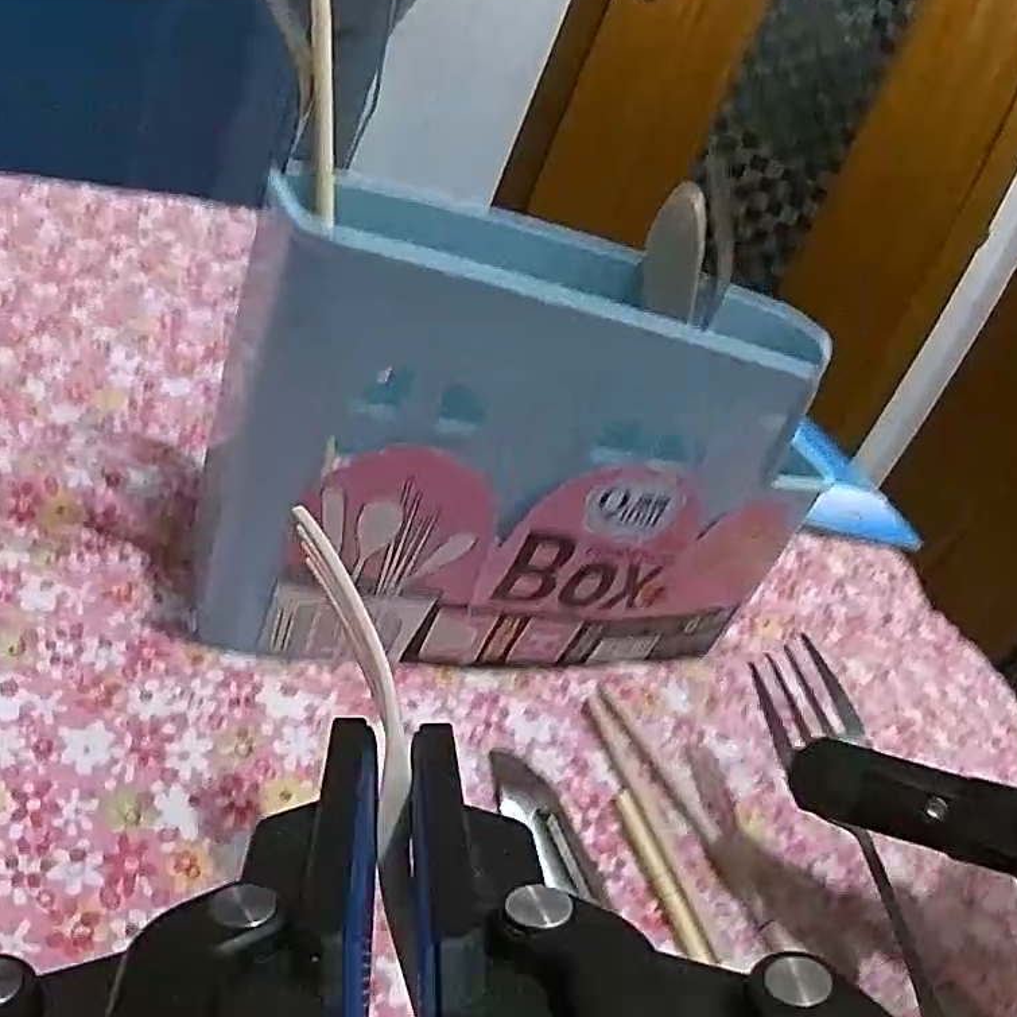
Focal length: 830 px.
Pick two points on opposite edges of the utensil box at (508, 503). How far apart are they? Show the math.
Physical size ≈ 13.0 cm
Edges: (475, 663), (566, 229)
Size in pixels = √((566 - 475)² + (663 - 229)²) = 443 px
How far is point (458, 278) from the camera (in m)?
0.162
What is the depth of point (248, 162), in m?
1.085
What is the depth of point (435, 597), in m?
0.218
